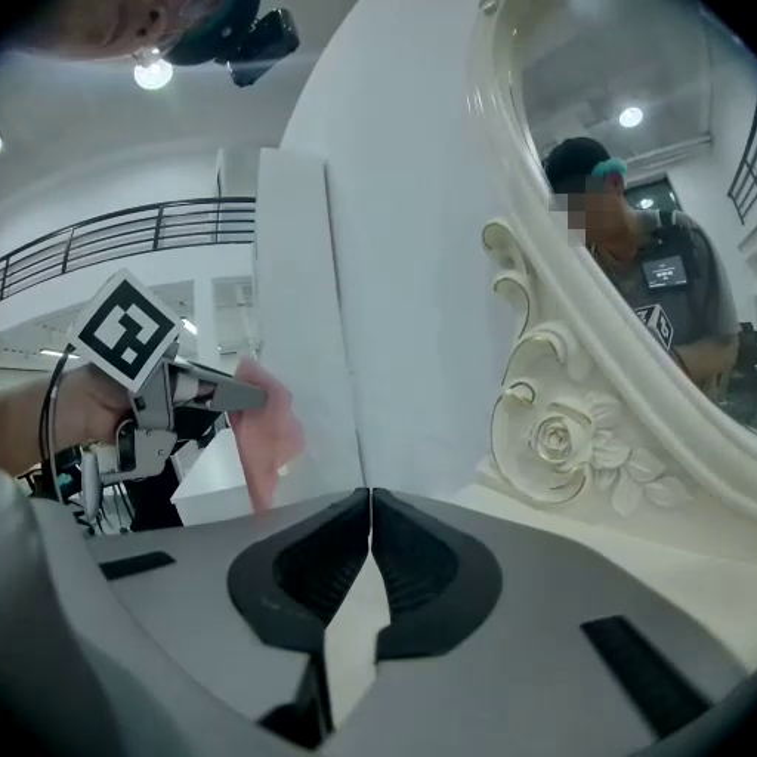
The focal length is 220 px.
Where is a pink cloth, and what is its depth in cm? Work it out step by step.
Position in the image: (269, 435)
Edge pixels: (236, 439), (299, 422)
Apparent span = sqrt((299 - 236)^2 + (439 - 422)^2) = 65 px
Actual span ≈ 8.1 cm
Depth = focal length * actual span / apparent span = 220 * 8.1 / 65 = 27.4 cm
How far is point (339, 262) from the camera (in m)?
0.702
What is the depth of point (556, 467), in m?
0.179
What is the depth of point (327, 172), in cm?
69.1
